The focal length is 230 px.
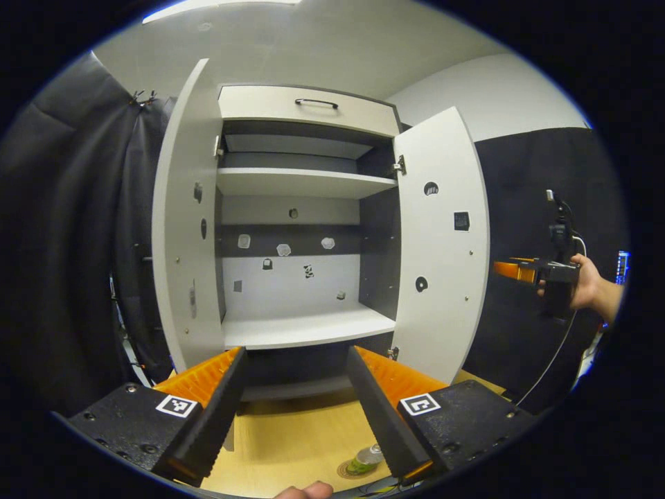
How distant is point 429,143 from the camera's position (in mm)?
429

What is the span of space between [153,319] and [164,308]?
2.337 ft

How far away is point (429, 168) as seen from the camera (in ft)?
1.461

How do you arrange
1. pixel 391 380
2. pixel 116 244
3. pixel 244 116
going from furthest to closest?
1. pixel 116 244
2. pixel 244 116
3. pixel 391 380

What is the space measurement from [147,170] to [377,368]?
0.926m

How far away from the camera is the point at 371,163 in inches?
27.04

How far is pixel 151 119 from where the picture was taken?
20.32 inches

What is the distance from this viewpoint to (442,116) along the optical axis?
36.6 cm

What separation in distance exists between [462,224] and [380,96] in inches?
84.54

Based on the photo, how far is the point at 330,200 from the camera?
776 mm

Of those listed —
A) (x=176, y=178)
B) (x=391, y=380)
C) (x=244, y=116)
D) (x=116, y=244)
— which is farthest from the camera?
(x=116, y=244)

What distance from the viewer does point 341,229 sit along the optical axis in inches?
31.28

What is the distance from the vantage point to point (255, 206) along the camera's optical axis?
674mm

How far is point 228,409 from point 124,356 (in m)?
0.924

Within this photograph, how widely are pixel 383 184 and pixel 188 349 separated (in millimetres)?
600

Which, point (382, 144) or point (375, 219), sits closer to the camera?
point (382, 144)

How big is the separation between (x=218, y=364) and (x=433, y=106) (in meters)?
2.424

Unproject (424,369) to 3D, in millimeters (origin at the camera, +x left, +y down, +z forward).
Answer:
(-234, 320, 427)

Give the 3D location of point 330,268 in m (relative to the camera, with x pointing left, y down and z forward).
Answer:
(0.005, 0.077, 0.782)

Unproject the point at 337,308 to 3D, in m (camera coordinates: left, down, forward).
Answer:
(-0.020, 0.232, 0.751)

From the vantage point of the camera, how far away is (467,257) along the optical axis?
1.202 feet

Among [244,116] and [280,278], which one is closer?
[244,116]

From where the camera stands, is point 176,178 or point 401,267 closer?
point 176,178
